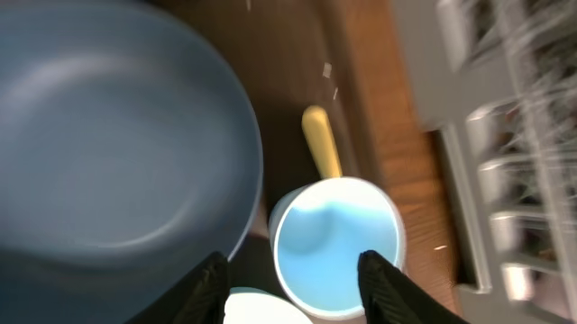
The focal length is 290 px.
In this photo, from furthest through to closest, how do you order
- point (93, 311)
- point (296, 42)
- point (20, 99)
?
point (296, 42), point (20, 99), point (93, 311)

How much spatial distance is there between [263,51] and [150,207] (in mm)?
156

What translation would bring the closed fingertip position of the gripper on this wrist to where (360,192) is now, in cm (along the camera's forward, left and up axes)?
(8.0, -4.2, 1.6)

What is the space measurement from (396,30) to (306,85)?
0.109 metres

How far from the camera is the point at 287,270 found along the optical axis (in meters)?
0.172

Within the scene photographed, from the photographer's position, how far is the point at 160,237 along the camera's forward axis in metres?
0.218

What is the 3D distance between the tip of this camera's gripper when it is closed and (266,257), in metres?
0.151

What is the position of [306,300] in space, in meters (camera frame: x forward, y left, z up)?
(0.161, -0.009, -0.076)

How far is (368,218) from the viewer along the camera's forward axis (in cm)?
18.2

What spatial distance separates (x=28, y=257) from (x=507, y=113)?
0.338 metres

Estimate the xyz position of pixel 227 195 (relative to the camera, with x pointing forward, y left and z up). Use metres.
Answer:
(0.212, 0.046, -0.024)

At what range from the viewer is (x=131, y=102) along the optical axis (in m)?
0.220

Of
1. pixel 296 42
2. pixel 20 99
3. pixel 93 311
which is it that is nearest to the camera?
pixel 93 311

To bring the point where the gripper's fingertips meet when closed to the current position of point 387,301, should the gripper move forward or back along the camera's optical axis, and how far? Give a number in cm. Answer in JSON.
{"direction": "back", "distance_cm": 2.5}

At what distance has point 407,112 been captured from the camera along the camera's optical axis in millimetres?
279

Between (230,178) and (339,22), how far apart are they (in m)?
0.176

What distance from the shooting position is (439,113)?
25.4 cm

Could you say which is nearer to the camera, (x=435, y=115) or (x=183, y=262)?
(x=183, y=262)

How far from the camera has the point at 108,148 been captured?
0.705ft

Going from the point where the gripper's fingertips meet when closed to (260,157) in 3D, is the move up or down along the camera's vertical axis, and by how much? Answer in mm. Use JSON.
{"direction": "up", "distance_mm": 37}

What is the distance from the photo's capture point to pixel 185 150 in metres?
0.227

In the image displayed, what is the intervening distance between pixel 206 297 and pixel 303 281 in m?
0.111

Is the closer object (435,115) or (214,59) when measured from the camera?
(214,59)

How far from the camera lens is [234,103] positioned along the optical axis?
19.9 cm

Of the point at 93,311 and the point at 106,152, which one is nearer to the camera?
the point at 93,311

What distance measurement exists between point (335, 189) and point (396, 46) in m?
0.179

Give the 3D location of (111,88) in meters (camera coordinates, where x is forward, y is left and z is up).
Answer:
(0.217, 0.134, 0.055)
